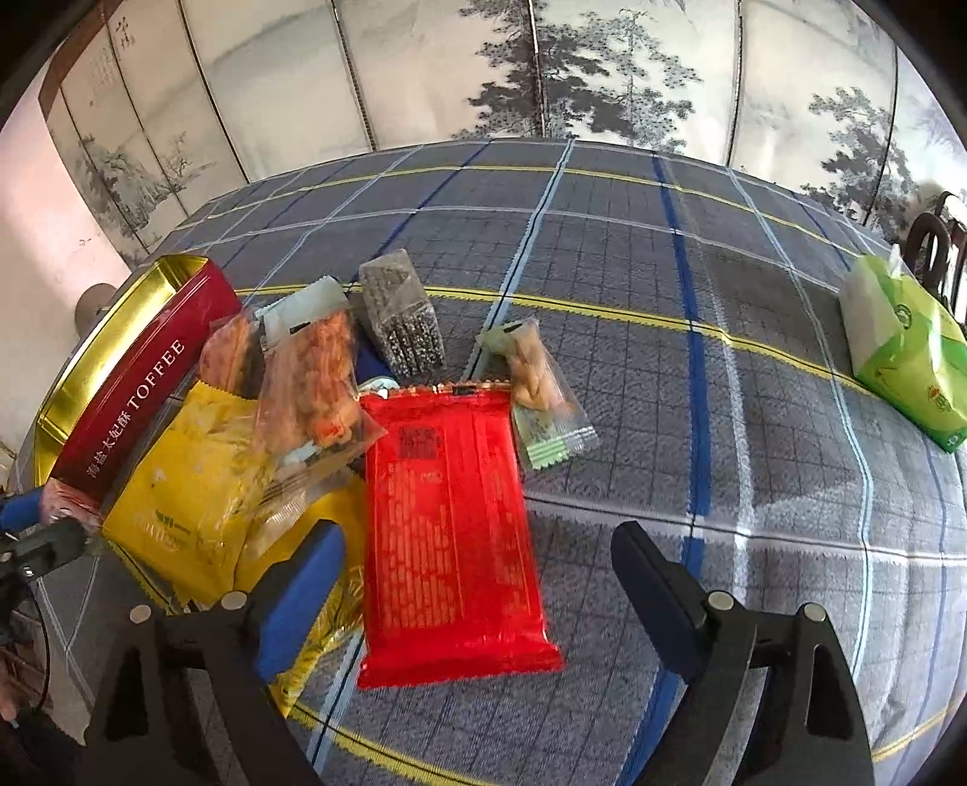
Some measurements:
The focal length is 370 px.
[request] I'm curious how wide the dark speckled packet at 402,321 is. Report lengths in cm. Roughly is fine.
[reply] ~3 cm
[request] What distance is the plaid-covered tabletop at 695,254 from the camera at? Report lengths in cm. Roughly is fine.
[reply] ~20 cm
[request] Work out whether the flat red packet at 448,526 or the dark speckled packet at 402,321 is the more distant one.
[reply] the dark speckled packet
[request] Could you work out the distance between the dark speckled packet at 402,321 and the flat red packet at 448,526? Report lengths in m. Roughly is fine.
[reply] ~0.08 m
